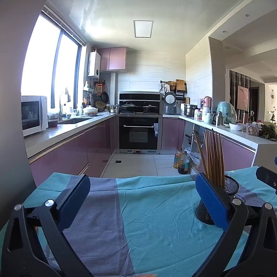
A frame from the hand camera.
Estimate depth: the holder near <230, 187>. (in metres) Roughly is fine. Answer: Approx. 0.23 m
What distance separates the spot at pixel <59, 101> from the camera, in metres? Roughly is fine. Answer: Approx. 1.41 m
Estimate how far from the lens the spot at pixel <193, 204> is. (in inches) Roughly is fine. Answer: Approx. 12 in
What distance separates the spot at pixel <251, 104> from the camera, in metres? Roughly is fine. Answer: Approx. 2.67 m
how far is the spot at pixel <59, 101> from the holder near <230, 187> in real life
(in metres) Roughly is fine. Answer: Approx. 1.79 m
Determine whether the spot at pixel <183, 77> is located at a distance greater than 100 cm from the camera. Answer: Yes
